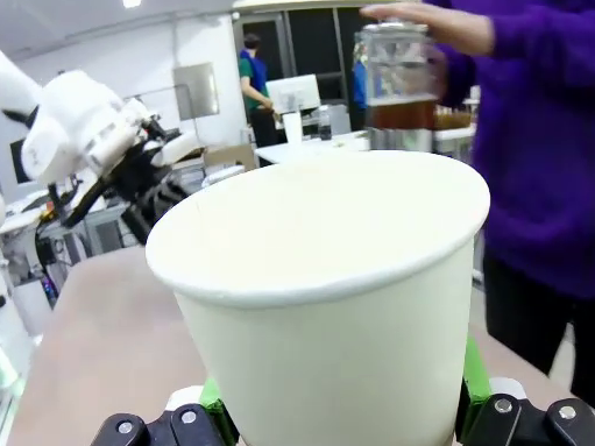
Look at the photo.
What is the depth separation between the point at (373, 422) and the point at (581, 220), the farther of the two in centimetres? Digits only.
35.9
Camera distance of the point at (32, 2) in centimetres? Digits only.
313.6
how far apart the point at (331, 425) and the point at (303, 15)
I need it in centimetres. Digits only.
704.1
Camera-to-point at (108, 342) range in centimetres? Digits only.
58.1
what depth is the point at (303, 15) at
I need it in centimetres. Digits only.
626.1
